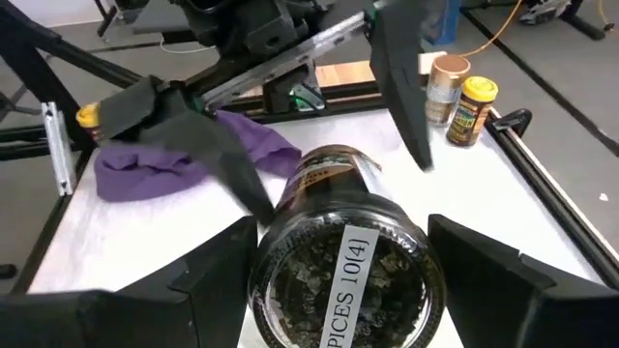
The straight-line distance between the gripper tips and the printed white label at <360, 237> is 3.0 cm.
